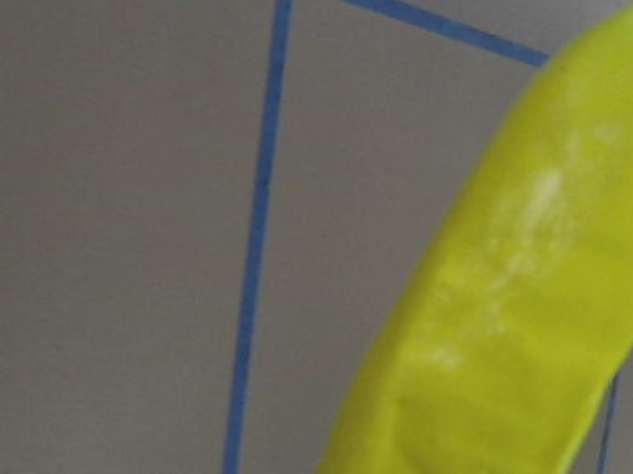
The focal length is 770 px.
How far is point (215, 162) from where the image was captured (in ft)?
1.207

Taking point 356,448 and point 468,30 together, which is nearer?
point 356,448

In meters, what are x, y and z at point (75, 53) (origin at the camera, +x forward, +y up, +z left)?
(0.316, 0.076, 0.099)

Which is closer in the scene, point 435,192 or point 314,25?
point 314,25

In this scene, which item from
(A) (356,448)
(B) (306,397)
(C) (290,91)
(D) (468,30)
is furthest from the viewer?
(D) (468,30)

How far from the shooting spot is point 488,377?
14.1cm

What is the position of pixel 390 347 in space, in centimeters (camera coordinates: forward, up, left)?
(14.3, -2.1, -1.4)

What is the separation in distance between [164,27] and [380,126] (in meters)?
0.144

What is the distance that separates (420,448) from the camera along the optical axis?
138 millimetres

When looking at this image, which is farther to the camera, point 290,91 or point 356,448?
point 290,91

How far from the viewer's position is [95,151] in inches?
12.91

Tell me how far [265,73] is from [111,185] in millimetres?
97

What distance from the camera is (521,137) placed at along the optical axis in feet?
0.499

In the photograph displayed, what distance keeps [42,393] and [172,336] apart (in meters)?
0.066

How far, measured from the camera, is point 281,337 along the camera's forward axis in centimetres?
41.2

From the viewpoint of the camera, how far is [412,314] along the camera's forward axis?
5.66 inches

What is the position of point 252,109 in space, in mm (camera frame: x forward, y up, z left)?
(377, 62, 32)

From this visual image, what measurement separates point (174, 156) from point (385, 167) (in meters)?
0.139

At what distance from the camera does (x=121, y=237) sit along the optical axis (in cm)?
34.2

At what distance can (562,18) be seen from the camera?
20.88 inches

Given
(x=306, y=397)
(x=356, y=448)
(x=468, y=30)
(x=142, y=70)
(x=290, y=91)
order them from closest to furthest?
1. (x=356, y=448)
2. (x=142, y=70)
3. (x=290, y=91)
4. (x=306, y=397)
5. (x=468, y=30)

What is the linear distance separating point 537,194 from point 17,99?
0.230m
